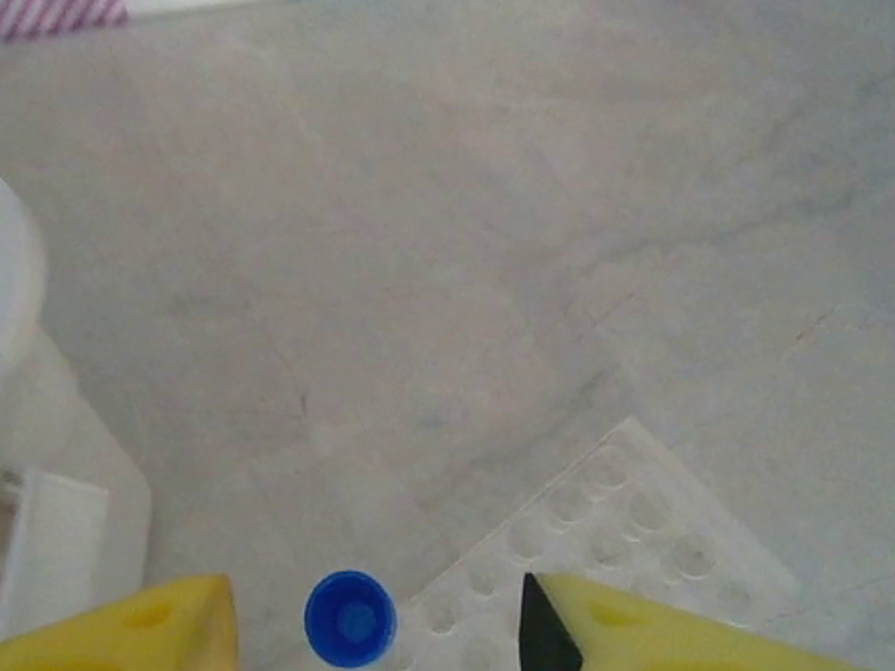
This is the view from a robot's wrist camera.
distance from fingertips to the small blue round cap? 42 mm in a straight line.
